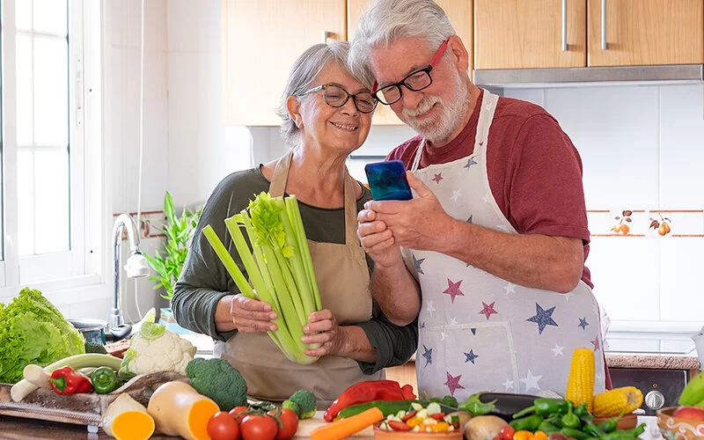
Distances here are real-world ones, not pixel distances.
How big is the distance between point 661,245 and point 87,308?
227cm

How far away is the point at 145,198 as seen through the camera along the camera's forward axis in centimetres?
382

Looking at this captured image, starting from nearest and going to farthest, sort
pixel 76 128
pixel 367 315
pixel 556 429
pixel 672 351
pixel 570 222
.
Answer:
pixel 556 429, pixel 570 222, pixel 367 315, pixel 672 351, pixel 76 128

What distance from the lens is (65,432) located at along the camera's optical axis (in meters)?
1.72

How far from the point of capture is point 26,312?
1.92m

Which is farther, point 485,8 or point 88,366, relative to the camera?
point 485,8

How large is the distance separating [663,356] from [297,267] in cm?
155

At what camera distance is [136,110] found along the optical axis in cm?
377

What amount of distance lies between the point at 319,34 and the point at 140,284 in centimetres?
129

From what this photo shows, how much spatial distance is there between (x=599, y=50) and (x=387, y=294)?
1679 millimetres

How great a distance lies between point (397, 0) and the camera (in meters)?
1.88

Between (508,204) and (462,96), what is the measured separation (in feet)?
0.83

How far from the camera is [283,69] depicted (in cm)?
362

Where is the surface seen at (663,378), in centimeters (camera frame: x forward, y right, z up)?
(296, 103, -52)

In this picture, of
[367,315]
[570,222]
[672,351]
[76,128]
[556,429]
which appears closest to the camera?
[556,429]

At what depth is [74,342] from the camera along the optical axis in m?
2.02

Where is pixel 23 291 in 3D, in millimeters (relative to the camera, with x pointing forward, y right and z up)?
(2012, -736, -161)

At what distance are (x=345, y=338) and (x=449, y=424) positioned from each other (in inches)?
23.7

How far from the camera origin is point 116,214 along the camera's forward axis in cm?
364

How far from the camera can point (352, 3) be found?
3.51m

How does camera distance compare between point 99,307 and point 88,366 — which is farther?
point 99,307

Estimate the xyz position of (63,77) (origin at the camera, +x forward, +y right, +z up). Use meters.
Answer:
(3.51, -1.13, 0.56)

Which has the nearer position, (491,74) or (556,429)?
(556,429)
